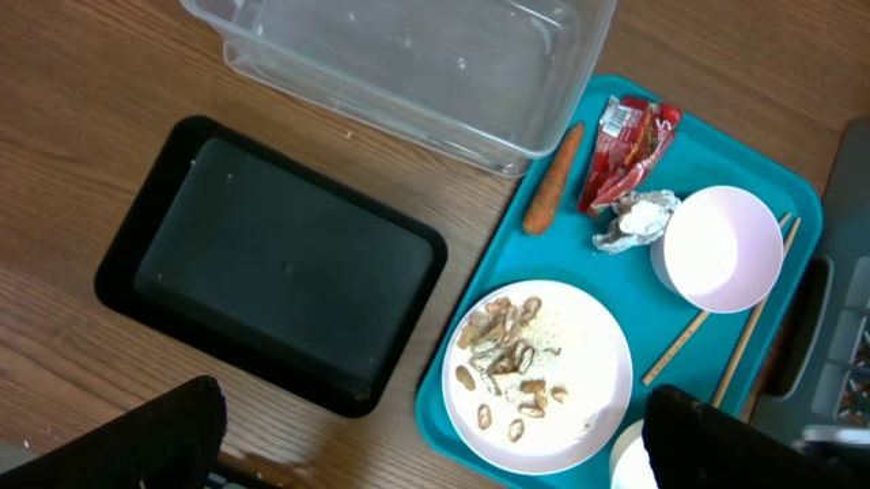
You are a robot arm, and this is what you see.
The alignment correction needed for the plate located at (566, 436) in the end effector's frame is 0.129 m right and 0.291 m down.
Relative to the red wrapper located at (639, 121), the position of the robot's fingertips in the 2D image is lower.
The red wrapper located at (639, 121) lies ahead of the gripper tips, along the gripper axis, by 0.377 m.
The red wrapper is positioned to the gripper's right.
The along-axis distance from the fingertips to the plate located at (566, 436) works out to 0.238 m.
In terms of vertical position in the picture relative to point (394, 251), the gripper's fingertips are further down.
